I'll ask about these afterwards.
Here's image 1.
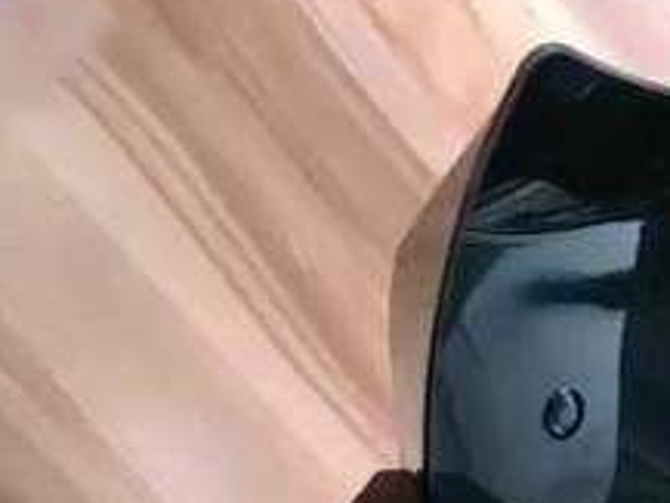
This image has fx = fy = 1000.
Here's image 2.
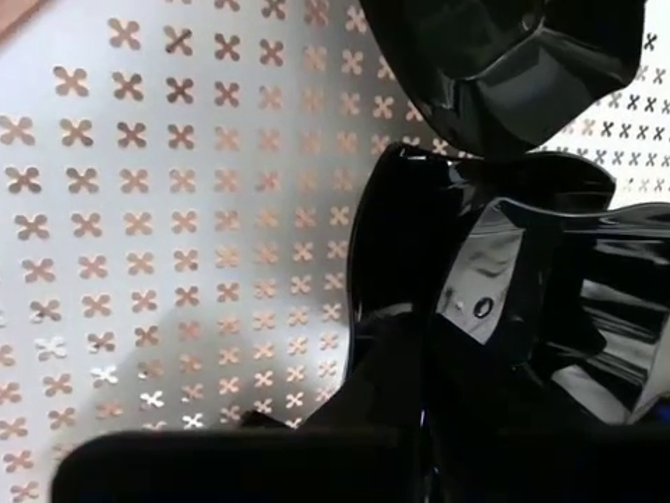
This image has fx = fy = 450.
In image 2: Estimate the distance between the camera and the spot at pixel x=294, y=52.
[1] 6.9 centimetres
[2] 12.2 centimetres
2
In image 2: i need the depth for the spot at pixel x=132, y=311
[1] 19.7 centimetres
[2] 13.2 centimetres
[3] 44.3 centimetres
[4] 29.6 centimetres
2
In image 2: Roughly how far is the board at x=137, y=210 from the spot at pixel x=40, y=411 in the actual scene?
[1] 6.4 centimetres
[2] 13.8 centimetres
1
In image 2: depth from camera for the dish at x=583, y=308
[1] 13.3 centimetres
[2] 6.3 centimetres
1
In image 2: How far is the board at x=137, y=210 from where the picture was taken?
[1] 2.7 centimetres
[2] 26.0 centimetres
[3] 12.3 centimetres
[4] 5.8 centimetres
3
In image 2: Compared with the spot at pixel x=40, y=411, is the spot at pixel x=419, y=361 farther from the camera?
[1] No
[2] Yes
1
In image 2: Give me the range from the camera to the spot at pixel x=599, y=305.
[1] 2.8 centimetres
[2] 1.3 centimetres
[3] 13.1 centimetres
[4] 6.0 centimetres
3
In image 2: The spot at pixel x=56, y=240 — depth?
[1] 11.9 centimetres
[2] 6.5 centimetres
1
